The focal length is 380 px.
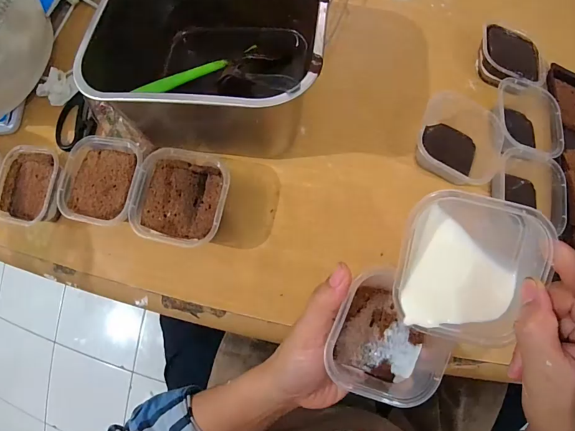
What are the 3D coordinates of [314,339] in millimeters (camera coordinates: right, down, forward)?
(17, 76, 228)

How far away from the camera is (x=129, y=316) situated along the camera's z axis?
3.369 ft

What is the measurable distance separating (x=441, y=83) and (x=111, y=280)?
0.386 m

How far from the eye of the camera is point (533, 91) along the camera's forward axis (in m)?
0.356

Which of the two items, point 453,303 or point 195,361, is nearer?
point 453,303

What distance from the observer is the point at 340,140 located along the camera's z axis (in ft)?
1.160

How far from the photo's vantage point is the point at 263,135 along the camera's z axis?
13.84 inches

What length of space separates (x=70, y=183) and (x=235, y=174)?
0.509 ft

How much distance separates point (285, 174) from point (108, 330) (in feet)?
3.055

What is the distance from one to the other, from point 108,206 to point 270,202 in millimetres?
145

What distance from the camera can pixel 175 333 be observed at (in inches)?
21.29

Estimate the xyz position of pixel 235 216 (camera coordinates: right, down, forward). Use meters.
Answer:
(-0.047, 0.001, 0.344)

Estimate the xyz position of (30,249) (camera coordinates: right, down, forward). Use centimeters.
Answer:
(-26.8, 3.1, 33.5)

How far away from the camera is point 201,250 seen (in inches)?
13.28

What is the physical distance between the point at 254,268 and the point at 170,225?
3.25 inches

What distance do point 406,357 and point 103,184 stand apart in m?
0.283

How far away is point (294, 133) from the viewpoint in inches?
13.94

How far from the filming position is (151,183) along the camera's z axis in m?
0.310

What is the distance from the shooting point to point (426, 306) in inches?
7.46
